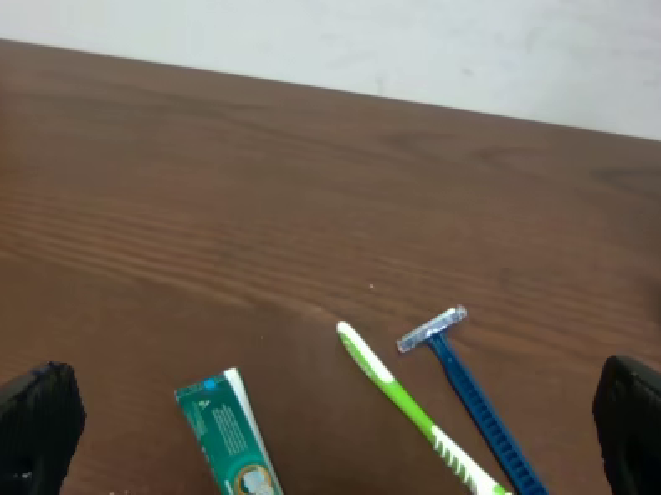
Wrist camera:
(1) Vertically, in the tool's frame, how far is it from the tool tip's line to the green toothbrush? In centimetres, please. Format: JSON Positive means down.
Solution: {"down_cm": 14.8}
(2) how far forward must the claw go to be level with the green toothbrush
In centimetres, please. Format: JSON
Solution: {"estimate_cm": 9.4}
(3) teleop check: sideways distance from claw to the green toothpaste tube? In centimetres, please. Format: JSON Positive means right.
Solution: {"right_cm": -5.3}
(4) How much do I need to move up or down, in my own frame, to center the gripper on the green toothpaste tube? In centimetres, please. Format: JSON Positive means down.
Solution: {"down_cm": 13.5}
